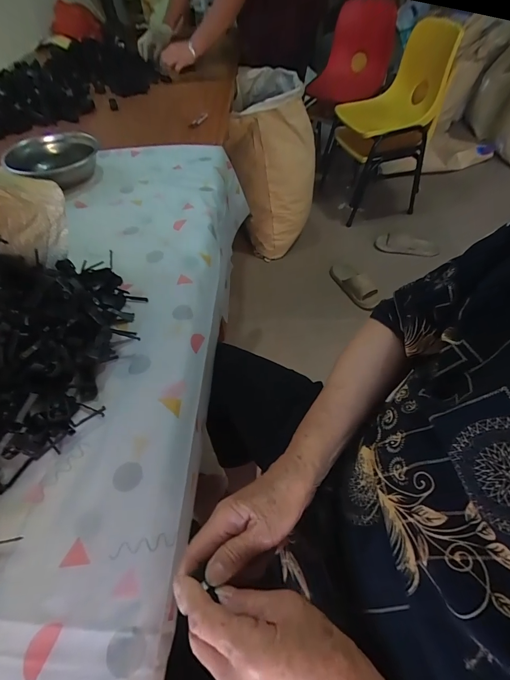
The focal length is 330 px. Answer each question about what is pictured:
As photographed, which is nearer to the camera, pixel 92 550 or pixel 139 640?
pixel 139 640

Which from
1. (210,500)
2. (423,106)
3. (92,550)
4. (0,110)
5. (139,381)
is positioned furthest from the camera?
(423,106)

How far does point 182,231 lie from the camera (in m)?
0.629

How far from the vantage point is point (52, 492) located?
1.166 ft

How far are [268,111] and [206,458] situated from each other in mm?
1050

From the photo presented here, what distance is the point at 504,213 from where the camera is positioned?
1668 mm

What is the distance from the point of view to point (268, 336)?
4.013 feet

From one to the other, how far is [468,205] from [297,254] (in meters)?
0.929

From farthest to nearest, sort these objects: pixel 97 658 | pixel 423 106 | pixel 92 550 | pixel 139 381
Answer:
pixel 423 106, pixel 139 381, pixel 92 550, pixel 97 658

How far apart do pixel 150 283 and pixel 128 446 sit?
0.270 metres

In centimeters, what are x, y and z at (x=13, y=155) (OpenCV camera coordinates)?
(-52.2, -39.9, 72.2)

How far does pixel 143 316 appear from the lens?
0.504 metres

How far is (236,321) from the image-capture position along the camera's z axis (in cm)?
121.4

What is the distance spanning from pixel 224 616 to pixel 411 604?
0.128m

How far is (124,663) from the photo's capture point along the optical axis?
0.272m

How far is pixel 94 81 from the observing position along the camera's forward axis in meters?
1.233

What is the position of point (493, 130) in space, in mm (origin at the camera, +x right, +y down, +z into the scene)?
(1272, -1117, 1782)

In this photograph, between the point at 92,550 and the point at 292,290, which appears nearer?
the point at 92,550

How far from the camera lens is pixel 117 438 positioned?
392 millimetres

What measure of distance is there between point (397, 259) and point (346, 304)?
1.100ft

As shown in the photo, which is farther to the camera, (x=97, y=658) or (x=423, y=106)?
(x=423, y=106)

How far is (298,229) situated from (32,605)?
1369 mm

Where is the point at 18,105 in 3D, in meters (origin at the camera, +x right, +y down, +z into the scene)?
(-0.689, -0.682, 0.972)
